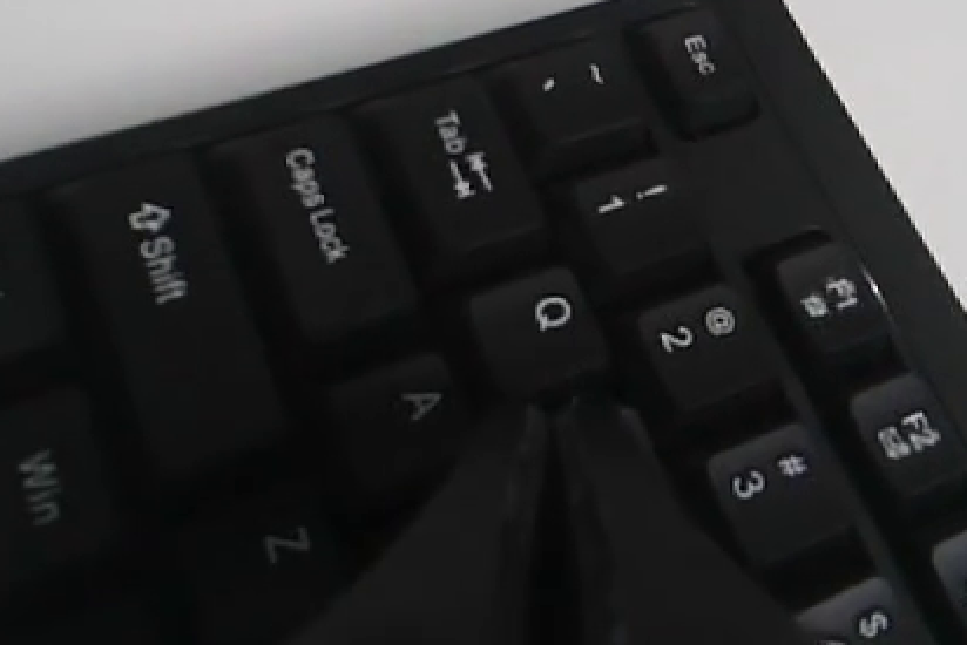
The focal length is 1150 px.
Could you tell me the side and height adjustment to line the gripper up with the key near (421, 402)? Measure in cm. Digits only. Positive means right and up.
(-1.4, +0.9)

Robot self-check: advance 3 cm in gripper direction; still short of the key near (421, 402)? Write 1 for yes and 0 for no.
0

